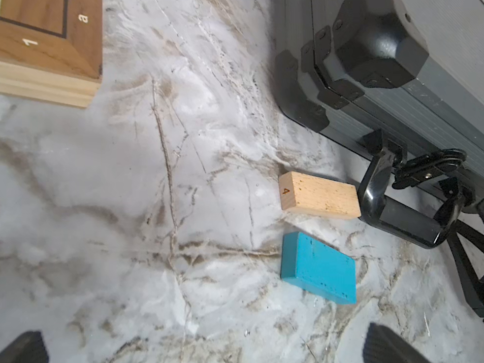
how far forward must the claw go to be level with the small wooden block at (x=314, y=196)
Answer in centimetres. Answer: 14.3 cm.
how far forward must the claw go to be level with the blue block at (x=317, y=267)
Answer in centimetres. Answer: 10.4 cm.
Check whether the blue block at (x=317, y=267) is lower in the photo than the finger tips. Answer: No.
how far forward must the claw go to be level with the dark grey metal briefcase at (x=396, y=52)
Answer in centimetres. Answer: 15.0 cm.
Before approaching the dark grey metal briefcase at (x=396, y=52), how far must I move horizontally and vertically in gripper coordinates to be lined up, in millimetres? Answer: Right by 119 mm and up by 50 mm.
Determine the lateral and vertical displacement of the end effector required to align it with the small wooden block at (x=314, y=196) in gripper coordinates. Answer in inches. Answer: Right by 3.2 in and down by 1.8 in.
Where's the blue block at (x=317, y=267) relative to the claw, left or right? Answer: Right.
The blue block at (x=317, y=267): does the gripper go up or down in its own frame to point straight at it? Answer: Down.
